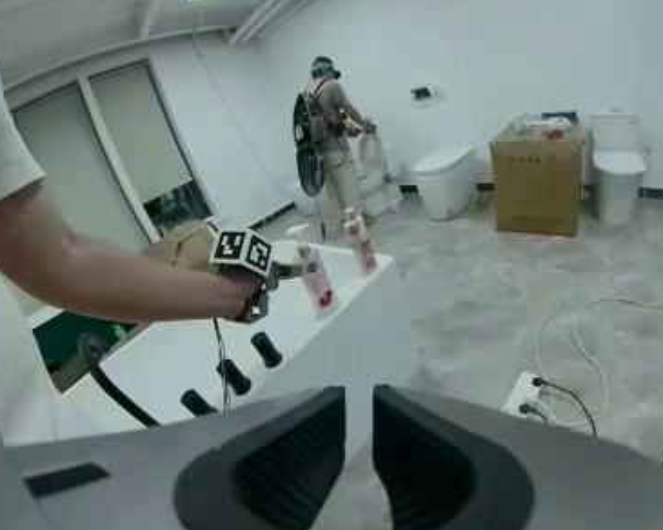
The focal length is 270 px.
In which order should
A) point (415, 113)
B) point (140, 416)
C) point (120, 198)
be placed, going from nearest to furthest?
point (140, 416) → point (415, 113) → point (120, 198)

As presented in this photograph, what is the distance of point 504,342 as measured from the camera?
106.0 cm

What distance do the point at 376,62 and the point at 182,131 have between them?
2.431m

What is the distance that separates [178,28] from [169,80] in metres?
0.641

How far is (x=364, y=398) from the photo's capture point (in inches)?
34.85

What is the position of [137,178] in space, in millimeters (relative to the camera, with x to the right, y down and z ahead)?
(-2314, -994, 2851)

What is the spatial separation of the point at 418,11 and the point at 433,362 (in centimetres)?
284.4

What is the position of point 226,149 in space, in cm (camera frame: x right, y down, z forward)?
(-143.2, -153.0, 343.5)

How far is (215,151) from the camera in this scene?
3.352 metres

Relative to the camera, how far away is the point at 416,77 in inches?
89.40

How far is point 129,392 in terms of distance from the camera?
87.6 centimetres

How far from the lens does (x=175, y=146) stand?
306.1cm

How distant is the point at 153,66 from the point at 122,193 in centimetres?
156.7

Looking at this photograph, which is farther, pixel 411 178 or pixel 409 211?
pixel 411 178

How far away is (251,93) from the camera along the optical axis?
3477 millimetres

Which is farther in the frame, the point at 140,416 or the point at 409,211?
the point at 409,211

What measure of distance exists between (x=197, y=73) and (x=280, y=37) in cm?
119.9

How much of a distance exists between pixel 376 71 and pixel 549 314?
9.100 feet

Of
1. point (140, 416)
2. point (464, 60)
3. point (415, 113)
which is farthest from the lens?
point (415, 113)

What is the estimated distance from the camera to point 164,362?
973 mm

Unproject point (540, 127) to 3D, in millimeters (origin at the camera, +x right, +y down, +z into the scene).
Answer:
(1477, -985, 1510)

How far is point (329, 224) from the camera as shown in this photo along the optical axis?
298.3 centimetres
